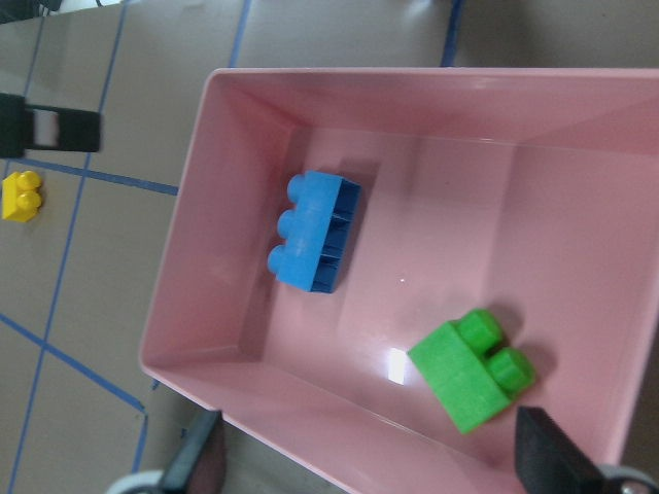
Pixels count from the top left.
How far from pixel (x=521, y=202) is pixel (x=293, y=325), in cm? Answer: The distance from pixel (x=293, y=325) to pixel (x=521, y=202) is 21.4 cm.
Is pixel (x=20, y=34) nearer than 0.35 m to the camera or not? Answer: No
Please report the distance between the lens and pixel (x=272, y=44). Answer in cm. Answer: Looking through the camera, pixel (x=272, y=44) is about 48.9 cm away.
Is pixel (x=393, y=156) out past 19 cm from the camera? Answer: Yes
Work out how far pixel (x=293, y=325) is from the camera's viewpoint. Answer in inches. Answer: The camera is separated from pixel (x=293, y=325) by 16.7 in.
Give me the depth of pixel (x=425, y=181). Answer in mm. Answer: Pixel (x=425, y=181) sits 374 mm from the camera.
